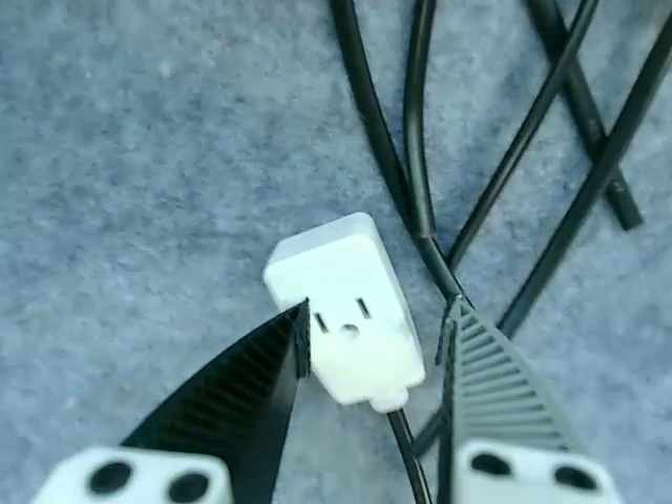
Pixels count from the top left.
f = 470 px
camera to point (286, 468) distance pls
Seen from the camera, point (286, 468) lies at a depth of 6.3 in.
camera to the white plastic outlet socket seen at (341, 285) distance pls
Seen from the camera, the white plastic outlet socket seen at (341, 285) lies at a depth of 4.8 in.
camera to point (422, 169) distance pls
Seen from the camera, point (422, 169) lies at a depth of 4.6 in.
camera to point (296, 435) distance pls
Seen from the camera, point (296, 435) lies at a depth of 6.1 in.
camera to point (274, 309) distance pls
Seen from the camera, point (274, 309) lies at a depth of 5.4 in.
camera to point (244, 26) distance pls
Seen from the camera, point (244, 26) lies at a depth of 4.2 in.
